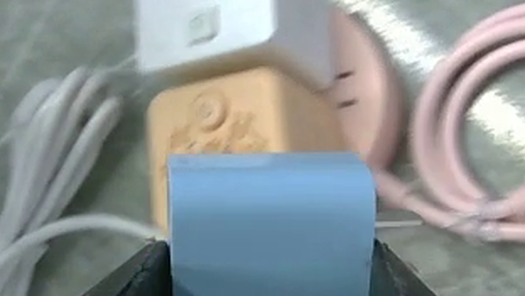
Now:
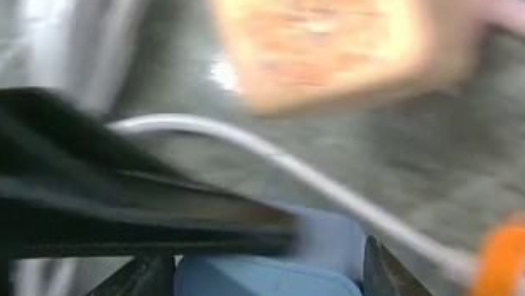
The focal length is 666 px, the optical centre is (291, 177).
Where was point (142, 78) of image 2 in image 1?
[102, 183]
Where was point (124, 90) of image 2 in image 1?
[81, 191]
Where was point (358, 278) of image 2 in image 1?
moved
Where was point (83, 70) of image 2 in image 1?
[53, 171]
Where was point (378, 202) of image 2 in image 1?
out of view
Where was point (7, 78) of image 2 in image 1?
out of view
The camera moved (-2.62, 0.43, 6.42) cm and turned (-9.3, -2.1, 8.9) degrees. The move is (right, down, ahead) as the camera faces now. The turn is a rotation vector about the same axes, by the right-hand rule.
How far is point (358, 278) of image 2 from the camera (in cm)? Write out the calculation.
In image 1: it moved, so can't triangulate
Estimated depth ≈ 14.2 cm
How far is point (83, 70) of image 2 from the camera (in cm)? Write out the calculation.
In image 1: (53, 171)
Lens distortion: small
Corrected for the turn = (53, 171) rotated by (9.3, 2.1, -8.9) degrees = (71, 98)
Shift in y = 98 - 70 = 28 px
Pixels from centre = 98 - 177 = -79 px
Depth = (focal length * move down - pixels from centre * move ahead) / shift = (666 * 0.43 - (-79) * 6.42) / 28 = (286.38 - (-507.18)) / 28 = 793.56 / 28 = 28.3 cm
